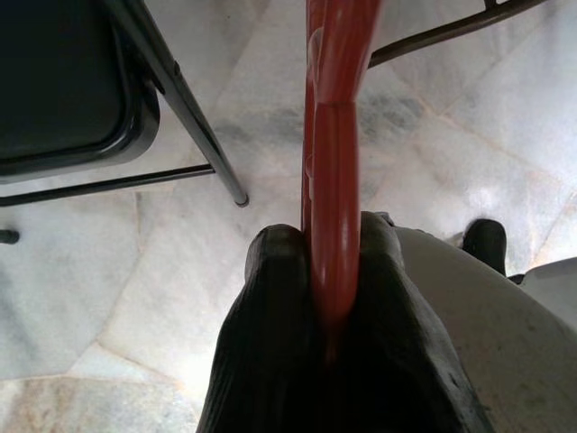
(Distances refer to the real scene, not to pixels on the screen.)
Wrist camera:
Estimate the distance that separates the spot at (274, 165) and the spot at (246, 18).
About 252mm apart.
Camera distance of the spot at (138, 306)?
Estimated at 653mm.
How far does the camera sit from the spot at (118, 14)?
228mm or so.
Give the depth of the spot at (132, 266) relative to the camera.
649mm, roughly.
What is the Euclidean distance between the spot at (138, 306) and the spot at (118, 14)?
540mm or so.
How far is the spot at (520, 134) from me, looking through this camera?
Roughly 621mm.
If I drew a straight line from the spot at (520, 134) to the spot at (132, 266), how long would it be?
About 711mm, straight-line.
